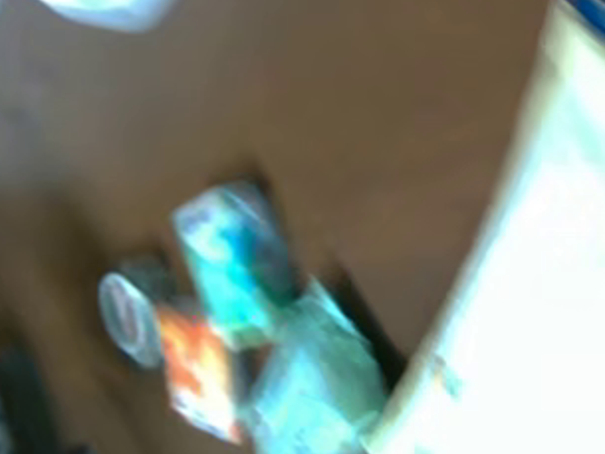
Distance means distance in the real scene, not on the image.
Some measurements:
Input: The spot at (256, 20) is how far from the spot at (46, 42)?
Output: 25.0 cm.
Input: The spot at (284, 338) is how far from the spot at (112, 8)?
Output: 22.8 cm.
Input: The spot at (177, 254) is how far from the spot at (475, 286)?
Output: 26.2 cm.
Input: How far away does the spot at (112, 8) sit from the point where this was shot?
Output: 41.0 cm.
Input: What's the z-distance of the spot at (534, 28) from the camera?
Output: 22.3 cm.
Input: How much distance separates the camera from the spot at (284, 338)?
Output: 33.1 cm.
